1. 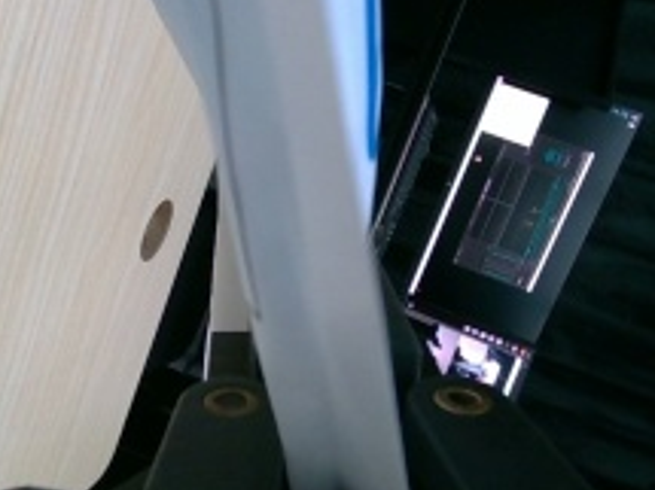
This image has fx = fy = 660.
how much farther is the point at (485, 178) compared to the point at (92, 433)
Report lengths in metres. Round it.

1.9

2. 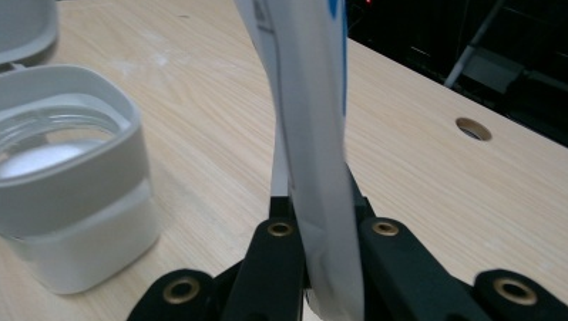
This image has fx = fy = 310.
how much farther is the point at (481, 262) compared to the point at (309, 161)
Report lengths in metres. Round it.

0.2

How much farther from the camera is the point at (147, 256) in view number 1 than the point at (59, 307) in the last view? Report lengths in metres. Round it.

0.3

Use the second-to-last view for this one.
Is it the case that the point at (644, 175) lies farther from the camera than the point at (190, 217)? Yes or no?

yes

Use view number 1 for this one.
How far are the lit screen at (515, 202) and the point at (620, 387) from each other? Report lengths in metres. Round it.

0.8

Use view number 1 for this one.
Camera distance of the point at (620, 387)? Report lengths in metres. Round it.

2.5

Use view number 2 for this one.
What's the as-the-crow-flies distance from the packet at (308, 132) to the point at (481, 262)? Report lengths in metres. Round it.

0.3

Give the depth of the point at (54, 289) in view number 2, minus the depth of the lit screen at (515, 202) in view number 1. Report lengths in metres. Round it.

-2.2

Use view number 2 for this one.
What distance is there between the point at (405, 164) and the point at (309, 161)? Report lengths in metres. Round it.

0.3

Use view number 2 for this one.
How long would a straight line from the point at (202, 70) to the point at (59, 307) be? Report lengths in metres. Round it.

0.3

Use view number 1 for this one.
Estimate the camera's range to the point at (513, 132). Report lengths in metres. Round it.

2.3

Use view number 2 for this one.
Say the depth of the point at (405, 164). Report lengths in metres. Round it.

0.3

